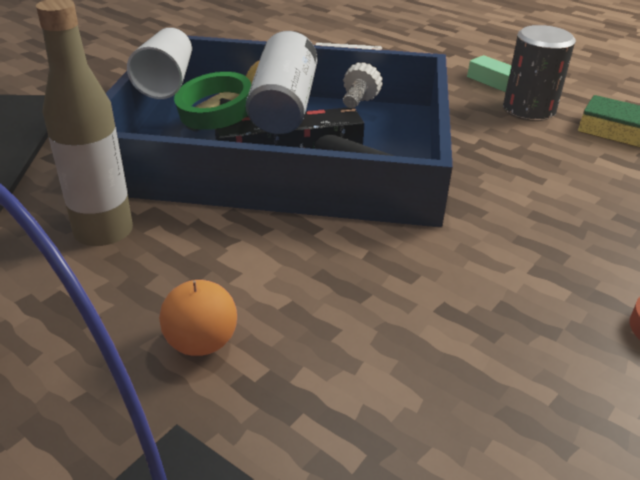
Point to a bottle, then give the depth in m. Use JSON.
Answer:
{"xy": [82, 133], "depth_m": 0.590}

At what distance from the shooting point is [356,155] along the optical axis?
67.4cm

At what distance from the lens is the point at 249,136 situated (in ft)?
2.552

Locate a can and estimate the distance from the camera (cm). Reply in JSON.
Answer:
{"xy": [282, 83], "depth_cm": 71.2}

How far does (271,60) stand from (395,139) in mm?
200

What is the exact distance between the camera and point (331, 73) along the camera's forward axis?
0.923 metres

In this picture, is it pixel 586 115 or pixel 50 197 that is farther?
pixel 586 115

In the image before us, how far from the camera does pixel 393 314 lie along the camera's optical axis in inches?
23.51

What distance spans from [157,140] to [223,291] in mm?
226

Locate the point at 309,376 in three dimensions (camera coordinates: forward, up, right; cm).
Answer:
(53.7, -11.1, -0.9)

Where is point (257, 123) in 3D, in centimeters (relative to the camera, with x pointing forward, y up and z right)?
(74.3, 13.1, -7.0)

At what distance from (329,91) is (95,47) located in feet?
1.377

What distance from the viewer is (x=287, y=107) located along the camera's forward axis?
0.723 m

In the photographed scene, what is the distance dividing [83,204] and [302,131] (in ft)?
0.907

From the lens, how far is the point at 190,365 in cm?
54.3

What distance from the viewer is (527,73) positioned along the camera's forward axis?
874 mm

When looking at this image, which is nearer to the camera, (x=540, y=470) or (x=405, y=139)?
(x=540, y=470)

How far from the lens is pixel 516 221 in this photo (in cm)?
71.8
